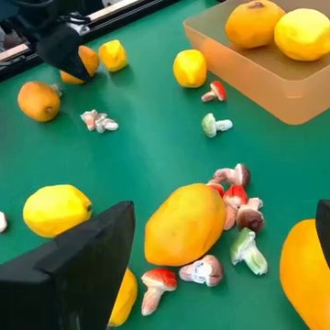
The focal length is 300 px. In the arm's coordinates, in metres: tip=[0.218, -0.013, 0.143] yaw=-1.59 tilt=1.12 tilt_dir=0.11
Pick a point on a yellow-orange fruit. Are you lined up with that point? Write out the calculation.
Yellow-orange fruit: pixel (185, 223)
Where the gripper would land if it went straight down: (266, 327)
Offset right in the picture ≈ -0.048 m
Offset up in the picture ≈ 0.065 m
Picture right, in the arm's axes = (cos(yaw), sin(yaw)) = (cos(-1.59), sin(-1.59)) = (-0.019, -1.000)
Picture up, in the arm's axes = (-sin(yaw), cos(yaw)) = (1.000, -0.019)
Move = offset right × picture right + offset up × picture up = -0.048 × (-0.019, -1.000) + 0.065 × (1.000, -0.019) = (0.066, 0.047) m
Target = tip + move = (0.218, -0.013) + (0.066, 0.047) = (0.284, 0.034) m
Length of the move = √(0.066² + 0.047²) = 0.081 m
Lined up (within 0.02 m)? 0.081 ≥ 0.02, so no
